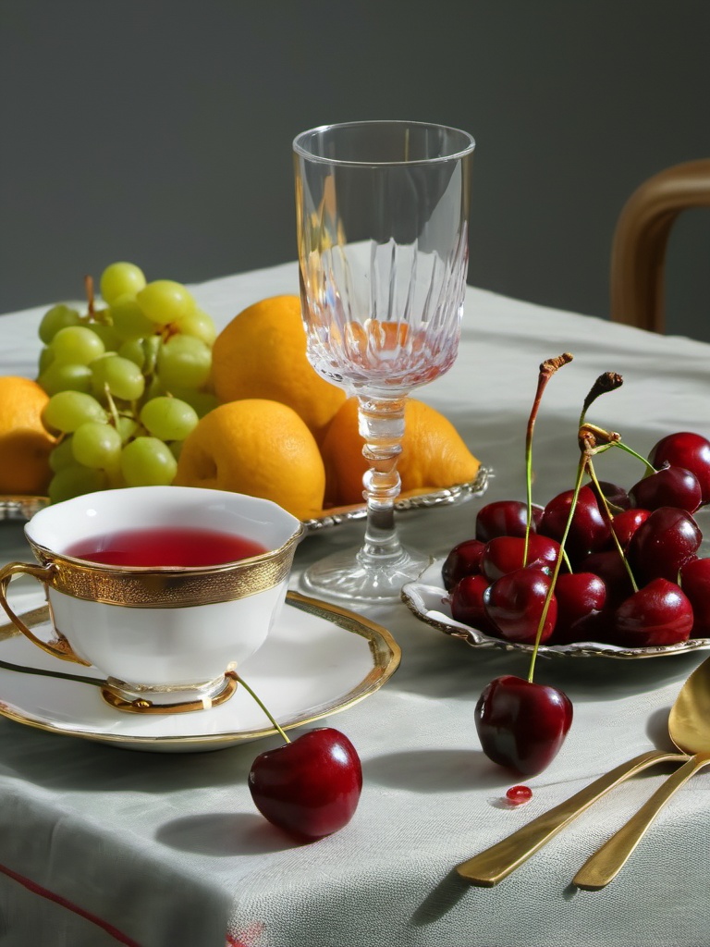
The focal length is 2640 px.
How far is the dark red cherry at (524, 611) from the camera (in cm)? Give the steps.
Edge pixels: (522, 568), (522, 644)
True size ~ 2.7 cm
Size in pixels = 644 - 568 = 76 px
Depth = focal length * true size / size in pixels = 2640 * 2.7 / 76 = 93.8 cm
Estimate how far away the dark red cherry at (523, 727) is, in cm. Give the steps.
Edge pixels: (522, 678), (522, 777)
True size ~ 3.3 cm
Size in pixels = 777 - 678 = 99 px
Depth = focal length * true size / size in pixels = 2640 * 3.3 / 99 = 88.0 cm
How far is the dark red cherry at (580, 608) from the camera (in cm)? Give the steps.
Edge pixels: (580, 572), (580, 641)
True size ~ 2.5 cm
Size in pixels = 641 - 572 = 69 px
Depth = focal length * true size / size in pixels = 2640 * 2.5 / 69 = 95.7 cm
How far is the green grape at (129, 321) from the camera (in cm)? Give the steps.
Edge pixels: (117, 299), (143, 338)
True size ~ 2.0 cm
Size in pixels = sqrt((143 - 117)**2 + (338 - 299)**2) = 47 px
Depth = focal length * true size / size in pixels = 2640 * 2.0 / 47 = 112.3 cm
